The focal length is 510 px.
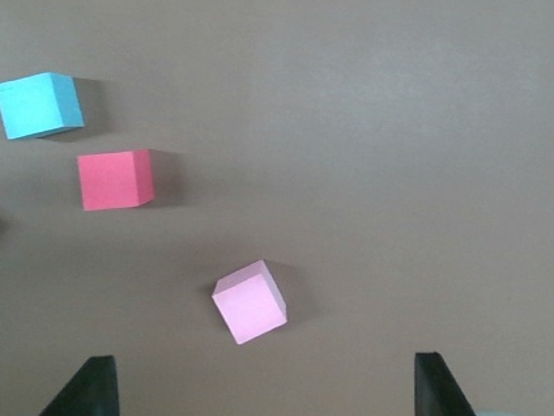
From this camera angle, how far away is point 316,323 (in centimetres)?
61.9

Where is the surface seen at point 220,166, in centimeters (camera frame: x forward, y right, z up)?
(59.5, -6.6, 4.9)

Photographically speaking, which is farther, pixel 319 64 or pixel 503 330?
pixel 503 330

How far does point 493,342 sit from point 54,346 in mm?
535

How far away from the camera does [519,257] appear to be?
598 millimetres

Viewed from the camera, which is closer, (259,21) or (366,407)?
(259,21)

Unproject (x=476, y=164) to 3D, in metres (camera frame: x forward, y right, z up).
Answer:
(0.583, 0.235, 0.052)

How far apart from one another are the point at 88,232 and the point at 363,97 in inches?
14.26

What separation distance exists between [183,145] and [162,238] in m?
0.113

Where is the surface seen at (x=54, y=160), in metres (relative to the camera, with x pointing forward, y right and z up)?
(0.602, -0.261, 0.057)

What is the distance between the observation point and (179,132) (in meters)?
0.592

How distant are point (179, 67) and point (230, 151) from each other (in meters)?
0.113

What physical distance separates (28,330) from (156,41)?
380mm

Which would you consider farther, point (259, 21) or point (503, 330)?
point (503, 330)

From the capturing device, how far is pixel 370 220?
59.8 centimetres

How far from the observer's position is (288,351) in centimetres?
62.6

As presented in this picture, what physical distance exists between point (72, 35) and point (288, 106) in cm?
26.1

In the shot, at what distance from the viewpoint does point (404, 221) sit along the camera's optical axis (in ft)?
1.958

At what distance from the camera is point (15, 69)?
0.588 metres

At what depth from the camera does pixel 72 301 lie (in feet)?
2.056

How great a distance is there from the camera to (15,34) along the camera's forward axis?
582 millimetres
